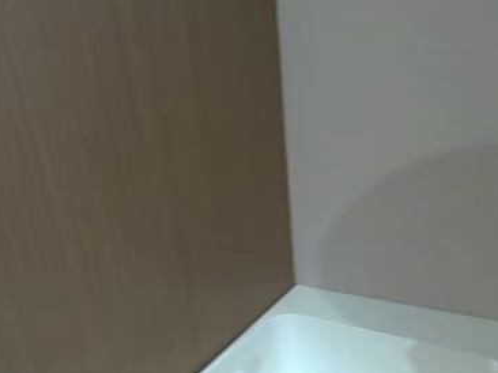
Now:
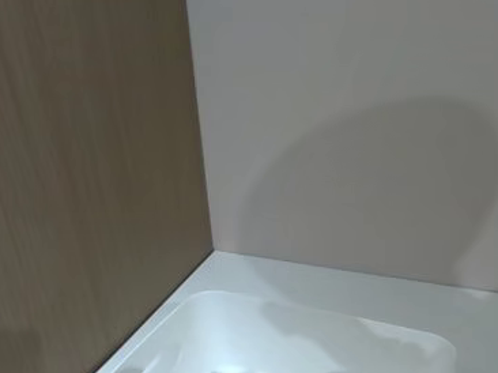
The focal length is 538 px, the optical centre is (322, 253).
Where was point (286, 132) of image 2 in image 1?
[364, 175]
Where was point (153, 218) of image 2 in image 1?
[242, 250]
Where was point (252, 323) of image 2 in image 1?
[325, 344]
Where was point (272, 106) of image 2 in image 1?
[352, 152]
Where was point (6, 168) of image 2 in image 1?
[127, 199]
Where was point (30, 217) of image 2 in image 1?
[143, 241]
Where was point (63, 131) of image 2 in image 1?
[173, 171]
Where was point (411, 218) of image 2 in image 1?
[481, 256]
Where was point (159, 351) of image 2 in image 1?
[242, 363]
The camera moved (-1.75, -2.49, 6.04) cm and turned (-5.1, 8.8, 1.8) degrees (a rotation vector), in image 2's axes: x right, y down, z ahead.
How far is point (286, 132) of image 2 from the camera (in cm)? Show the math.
Same point in image 1: (364, 175)
Lens distortion: small
With the camera's turn undone = (364, 175) rotated by (5.1, -8.8, -1.8) degrees = (278, 125)
Parallax in x = 278 - 286 = -8 px, too small to triangulate
Estimated depth ~ 80.0 cm
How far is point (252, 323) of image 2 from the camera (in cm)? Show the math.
Same point in image 1: (325, 344)
Lens distortion: small
With the camera's turn undone = (325, 344) rotated by (5.1, -8.8, -1.8) degrees = (244, 297)
Parallax in y = 297 - 323 = -26 px
Pixels from centre = 297 - 253 = 44 px
Depth = (focal length * move down - pixels from centre * move ahead) / parallax = (538 * (-2.49) - 44 * 6.04) / (-26) = (-1339.62 - 265.76) / (-26) = -1605.38 / (-26) = 61.7 cm
